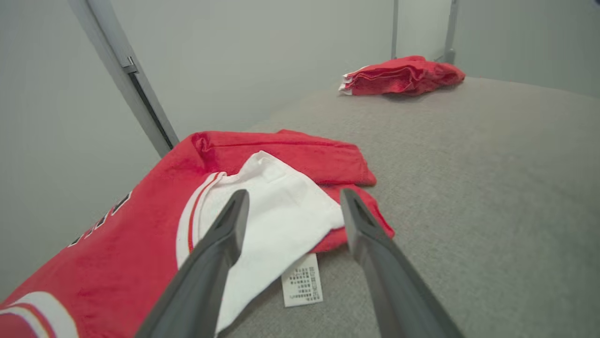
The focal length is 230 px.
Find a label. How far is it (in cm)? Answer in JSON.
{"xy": [302, 283], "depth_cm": 15.0}
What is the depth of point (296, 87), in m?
0.779
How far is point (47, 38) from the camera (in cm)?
38.7
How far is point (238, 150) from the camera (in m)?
0.238
